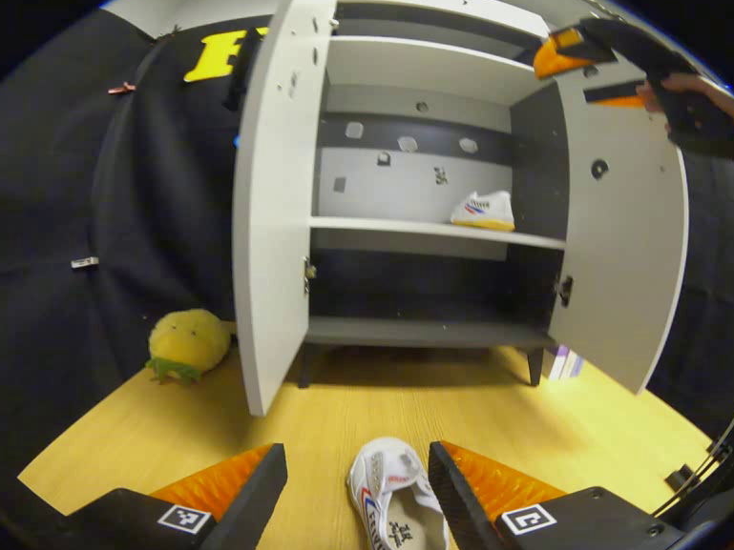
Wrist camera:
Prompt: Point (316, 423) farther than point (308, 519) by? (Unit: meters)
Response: about 0.183 meters

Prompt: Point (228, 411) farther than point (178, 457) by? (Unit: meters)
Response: about 0.127 meters

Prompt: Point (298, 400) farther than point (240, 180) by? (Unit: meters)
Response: about 0.244 meters

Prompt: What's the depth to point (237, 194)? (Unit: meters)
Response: about 0.214 meters

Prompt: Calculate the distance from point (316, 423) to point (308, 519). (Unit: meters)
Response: about 0.188 meters

